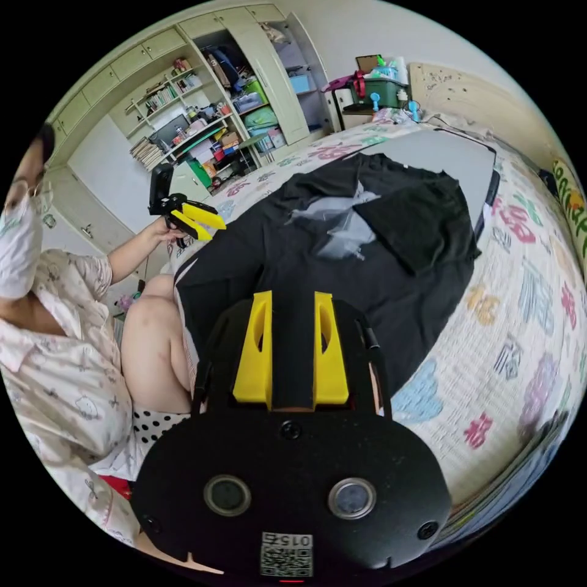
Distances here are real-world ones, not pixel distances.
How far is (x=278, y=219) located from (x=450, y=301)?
1.305ft

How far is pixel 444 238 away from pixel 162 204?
56.3 cm

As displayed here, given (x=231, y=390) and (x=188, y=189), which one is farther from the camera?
(x=188, y=189)

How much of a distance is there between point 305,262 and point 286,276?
44 mm

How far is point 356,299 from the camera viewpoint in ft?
0.80

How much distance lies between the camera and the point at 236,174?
2244mm

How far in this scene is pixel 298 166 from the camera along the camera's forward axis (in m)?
0.59

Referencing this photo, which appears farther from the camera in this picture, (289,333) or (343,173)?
(343,173)

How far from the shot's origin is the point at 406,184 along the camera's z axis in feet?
1.05

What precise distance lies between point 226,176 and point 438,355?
325.6cm

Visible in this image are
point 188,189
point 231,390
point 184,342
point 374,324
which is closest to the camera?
point 231,390

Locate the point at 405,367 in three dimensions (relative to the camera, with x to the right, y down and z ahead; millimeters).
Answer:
(143, 89, 186)

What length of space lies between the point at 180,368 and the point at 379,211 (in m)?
0.57

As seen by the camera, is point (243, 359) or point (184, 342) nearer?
point (243, 359)

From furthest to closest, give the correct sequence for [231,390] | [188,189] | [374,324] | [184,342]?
[188,189] > [184,342] > [374,324] > [231,390]

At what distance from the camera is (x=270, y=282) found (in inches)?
12.29

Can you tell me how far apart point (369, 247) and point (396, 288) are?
0.09 m

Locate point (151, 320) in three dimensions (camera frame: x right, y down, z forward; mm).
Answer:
(-333, 49, 320)

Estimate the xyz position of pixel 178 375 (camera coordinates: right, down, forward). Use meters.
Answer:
(-0.292, 0.190, 0.352)

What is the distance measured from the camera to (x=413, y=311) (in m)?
0.21

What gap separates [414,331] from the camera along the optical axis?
198mm

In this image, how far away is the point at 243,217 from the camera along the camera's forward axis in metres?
0.47

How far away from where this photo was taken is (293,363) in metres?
0.23
